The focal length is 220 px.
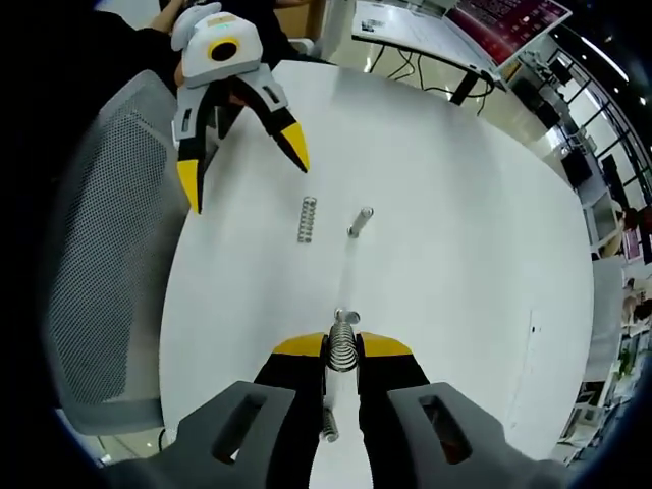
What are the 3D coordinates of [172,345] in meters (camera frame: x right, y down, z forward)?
(-0.192, 0.125, 0.179)

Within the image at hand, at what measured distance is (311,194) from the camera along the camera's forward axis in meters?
0.26

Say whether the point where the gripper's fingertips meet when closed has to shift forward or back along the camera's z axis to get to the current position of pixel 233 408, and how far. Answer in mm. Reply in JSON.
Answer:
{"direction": "back", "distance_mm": 83}

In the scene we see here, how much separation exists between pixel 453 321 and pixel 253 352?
9.50 inches

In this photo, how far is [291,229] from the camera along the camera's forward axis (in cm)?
24.0

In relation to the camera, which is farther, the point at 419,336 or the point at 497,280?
the point at 497,280

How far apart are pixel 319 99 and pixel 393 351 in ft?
1.23

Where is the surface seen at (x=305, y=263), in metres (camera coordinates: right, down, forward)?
(-0.032, 0.025, 0.231)

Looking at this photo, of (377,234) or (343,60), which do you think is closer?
(377,234)

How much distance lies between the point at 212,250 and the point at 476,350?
366 mm

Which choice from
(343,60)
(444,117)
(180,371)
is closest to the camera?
(180,371)

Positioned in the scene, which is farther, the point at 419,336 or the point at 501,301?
the point at 501,301

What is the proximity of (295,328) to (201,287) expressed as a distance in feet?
0.38

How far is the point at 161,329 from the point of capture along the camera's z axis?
18.2 cm

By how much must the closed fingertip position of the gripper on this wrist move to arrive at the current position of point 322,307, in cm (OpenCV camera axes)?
(-1.7, 0.8, 9.4)

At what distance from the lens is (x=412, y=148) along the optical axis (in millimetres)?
305

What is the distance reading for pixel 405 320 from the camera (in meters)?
0.23

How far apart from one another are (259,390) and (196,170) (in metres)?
0.17

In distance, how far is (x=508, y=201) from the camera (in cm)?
31.2

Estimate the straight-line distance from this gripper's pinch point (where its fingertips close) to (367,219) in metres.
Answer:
0.12

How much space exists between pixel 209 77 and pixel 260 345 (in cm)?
27.1

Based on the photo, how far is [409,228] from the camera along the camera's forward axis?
10.26 inches

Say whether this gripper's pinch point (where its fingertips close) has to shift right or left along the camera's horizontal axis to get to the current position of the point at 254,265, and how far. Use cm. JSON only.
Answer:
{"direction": "left", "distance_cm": 9.2}

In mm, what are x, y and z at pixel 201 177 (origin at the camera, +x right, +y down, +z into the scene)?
(-120, -56, 162)

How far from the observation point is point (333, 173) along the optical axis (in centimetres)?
26.9

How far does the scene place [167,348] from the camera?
6.93 inches

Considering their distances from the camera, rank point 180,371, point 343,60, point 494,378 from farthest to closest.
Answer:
1. point 343,60
2. point 494,378
3. point 180,371
